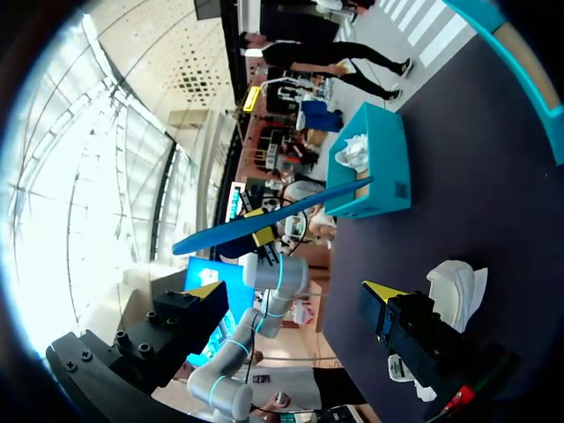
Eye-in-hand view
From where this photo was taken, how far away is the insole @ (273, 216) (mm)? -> approx. 186 millimetres
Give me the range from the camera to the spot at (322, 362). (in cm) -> approx. 237 centimetres
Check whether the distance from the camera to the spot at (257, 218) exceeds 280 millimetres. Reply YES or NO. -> NO
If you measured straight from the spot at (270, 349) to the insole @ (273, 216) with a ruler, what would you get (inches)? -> approx. 164 inches
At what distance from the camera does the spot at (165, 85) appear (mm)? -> approx. 3623 millimetres
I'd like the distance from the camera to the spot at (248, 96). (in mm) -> approx. 5010 millimetres
